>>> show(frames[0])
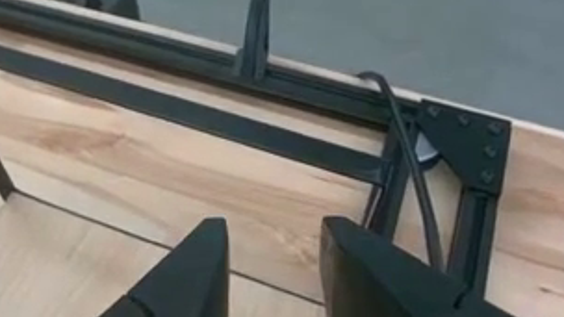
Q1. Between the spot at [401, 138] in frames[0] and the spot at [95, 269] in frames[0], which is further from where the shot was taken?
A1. The spot at [401, 138] in frames[0], by depth.

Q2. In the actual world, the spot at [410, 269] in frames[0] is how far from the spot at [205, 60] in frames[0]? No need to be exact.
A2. 15 in

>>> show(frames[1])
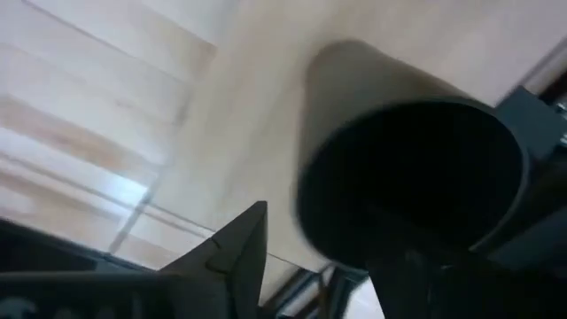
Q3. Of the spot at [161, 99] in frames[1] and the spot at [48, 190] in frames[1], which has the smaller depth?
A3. That's the spot at [161, 99] in frames[1].

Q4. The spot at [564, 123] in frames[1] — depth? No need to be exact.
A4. 9 in.

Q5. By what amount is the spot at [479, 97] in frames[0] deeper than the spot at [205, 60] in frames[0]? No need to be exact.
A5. Just about 44 in.

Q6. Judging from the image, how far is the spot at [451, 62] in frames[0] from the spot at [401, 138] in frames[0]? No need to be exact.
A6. 51 in or so.

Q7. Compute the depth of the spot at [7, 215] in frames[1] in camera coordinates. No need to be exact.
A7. Looks like 14 in.

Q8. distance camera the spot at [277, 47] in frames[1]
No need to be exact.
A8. Roughly 8 in.

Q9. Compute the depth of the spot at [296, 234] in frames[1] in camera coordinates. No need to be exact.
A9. The depth is 12 in.

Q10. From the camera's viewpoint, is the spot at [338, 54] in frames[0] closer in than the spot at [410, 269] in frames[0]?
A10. no

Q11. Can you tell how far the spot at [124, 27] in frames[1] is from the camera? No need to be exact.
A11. It's roughly 9 in from the lens.

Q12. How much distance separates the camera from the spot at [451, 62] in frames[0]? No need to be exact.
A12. That's 64 in.

